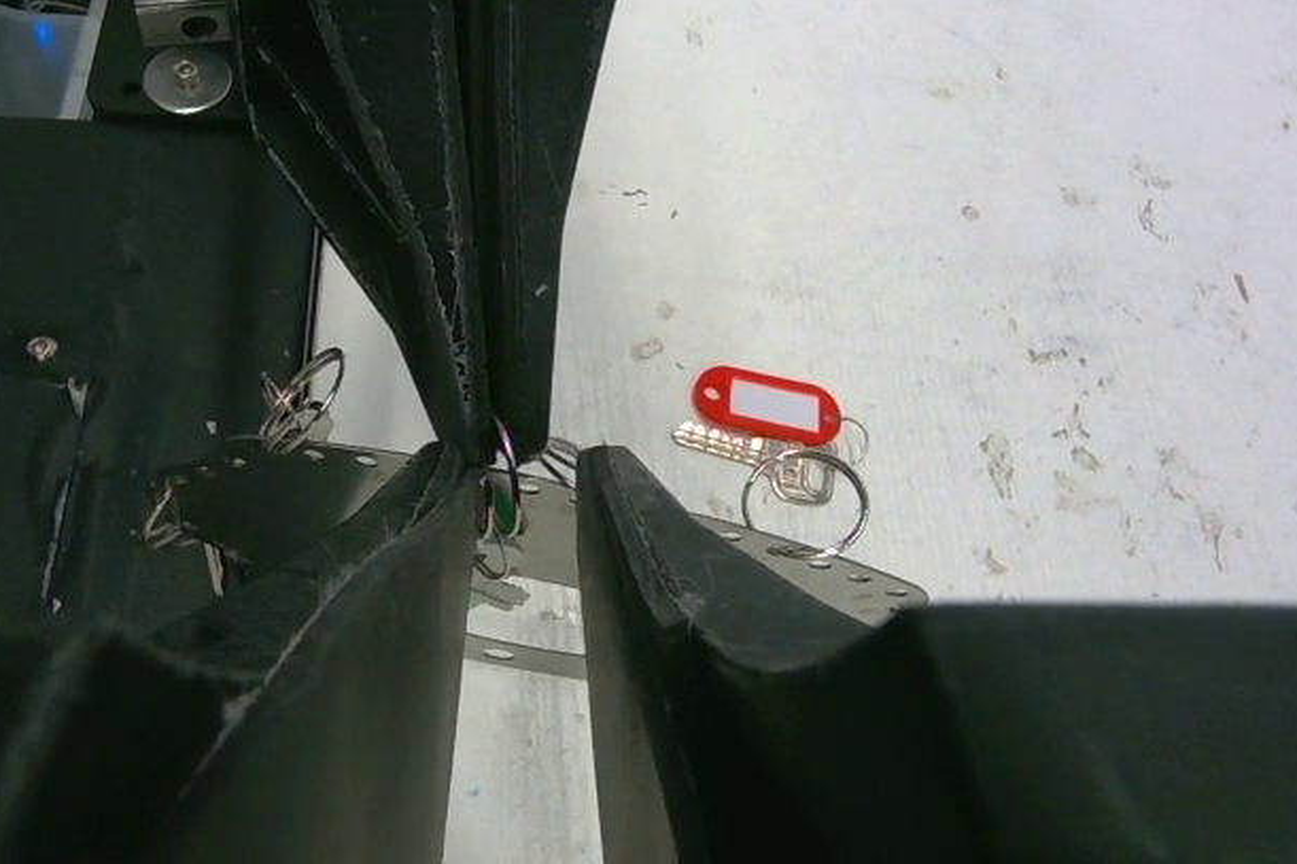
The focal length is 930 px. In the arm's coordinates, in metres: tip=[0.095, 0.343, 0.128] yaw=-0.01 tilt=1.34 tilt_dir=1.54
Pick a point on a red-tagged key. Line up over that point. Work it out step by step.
Red-tagged key: at (769, 406)
Where the gripper would land: (522, 465)
Error right in the image ≈ 0.092 m
Error up in the image ≈ 0.070 m
Image right, in the arm's axes = (cos(yaw), sin(yaw)) = (cos(-0.01), sin(-0.01)) = (1.000, -0.010)
Image up, in the arm's axes = (-sin(yaw), cos(yaw)) = (0.010, 1.000)
Move = error right × image right + error up × image up = 0.092 × (1.000, -0.010) + 0.070 × (0.010, 1.000) = (0.093, 0.069) m
Goal = tip + move = (0.095, 0.343) + (0.093, 0.069) = (0.188, 0.412) m
Length of the move = √(0.093² + 0.069²) = 0.116 m
Already lined up (within 0.02 m)? 0.116 ≥ 0.02, so no
